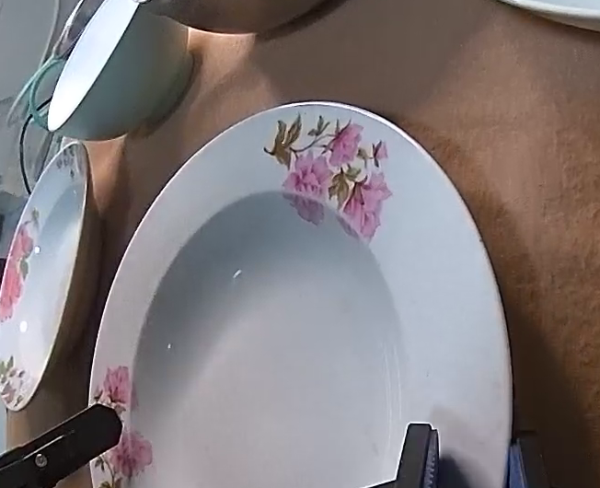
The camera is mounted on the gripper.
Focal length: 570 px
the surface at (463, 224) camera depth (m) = 0.129
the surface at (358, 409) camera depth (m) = 0.158
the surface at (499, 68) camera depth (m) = 0.168
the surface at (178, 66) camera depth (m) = 0.310
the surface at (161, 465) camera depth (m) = 0.218
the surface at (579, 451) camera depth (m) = 0.116
